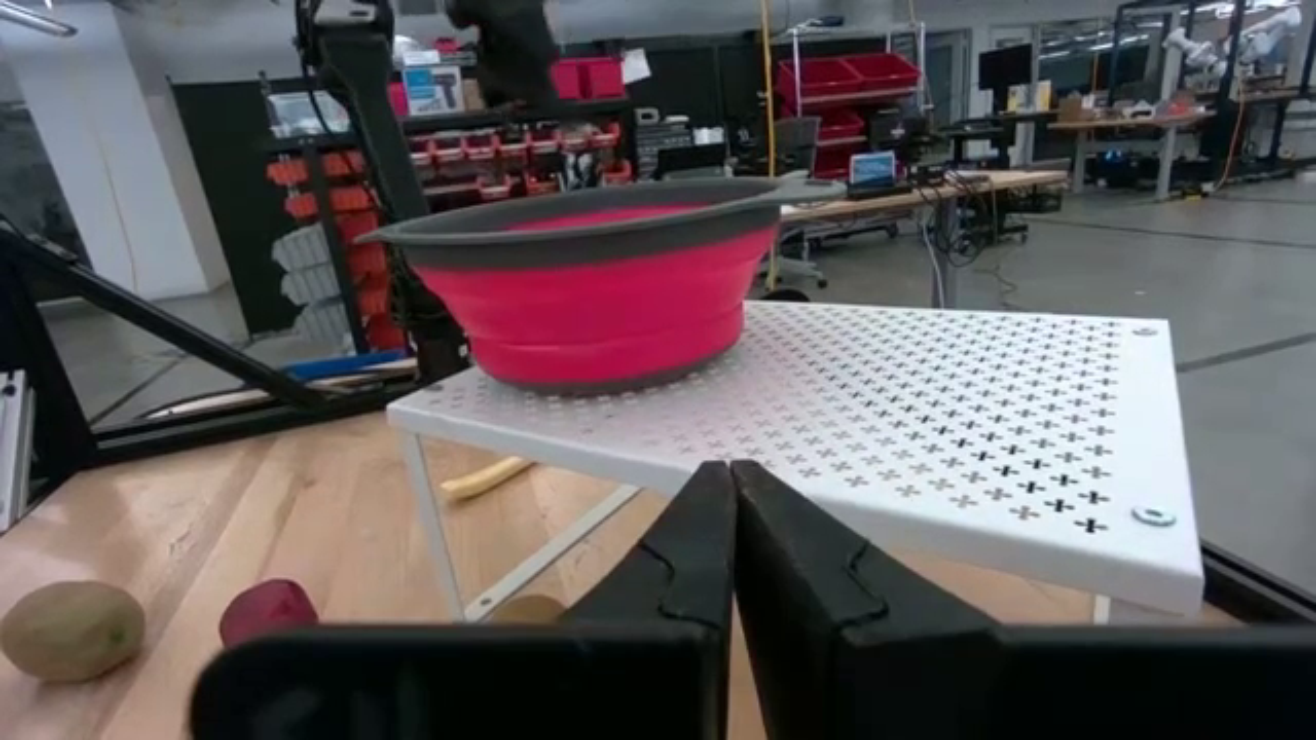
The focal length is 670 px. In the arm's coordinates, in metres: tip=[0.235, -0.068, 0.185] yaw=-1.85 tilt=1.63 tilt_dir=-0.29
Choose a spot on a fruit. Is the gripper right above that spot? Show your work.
Fruit: pixel (75, 625)
Spot straight below the gripper: below the picture
Offset right in the picture ~ -0.346 m
Offset up in the picture ~ 0.197 m
Picture right, in the arm's axes = (cos(yaw), sin(yaw)) = (cos(-1.85), sin(-1.85)) = (-0.276, -0.961)
Picture up, in the arm's axes = (-sin(yaw), cos(yaw)) = (0.961, -0.276)
Move = offset right * picture right + offset up * picture up = -0.346 * (-0.276, -0.961) + 0.197 * (0.961, -0.276) = (0.285, 0.278) m
Goal = tip + move = (0.235, -0.068) + (0.285, 0.278) = (0.520, 0.210) m
Length of the move = sqrt(0.285**2 + 0.278**2) = 0.398 m
Lined up (within 0.02 m)? 0.398 >= 0.02, so no
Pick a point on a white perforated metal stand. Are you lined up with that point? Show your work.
White perforated metal stand: pixel (975, 430)
Spot straight below the gripper: below the picture
Offset right in the picture ~ 0.096 m
Offset up in the picture ~ 0.121 m
Picture right, in the arm's axes = (cos(yaw), sin(yaw)) = (cos(-1.85), sin(-1.85)) = (-0.276, -0.961)
Picture up, in the arm's axes = (-sin(yaw), cos(yaw)) = (0.961, -0.276)
Move = offset right * picture right + offset up * picture up = 0.096 * (-0.276, -0.961) + 0.121 * (0.961, -0.276) = (0.090, -0.126) m
Goal = tip + move = (0.235, -0.068) + (0.090, -0.126) = (0.325, -0.194) m
Length of the move = sqrt(0.090**2 + (-0.126)**2) = 0.155 m
Lined up (within 0.02 m)? 0.155 >= 0.02, so no
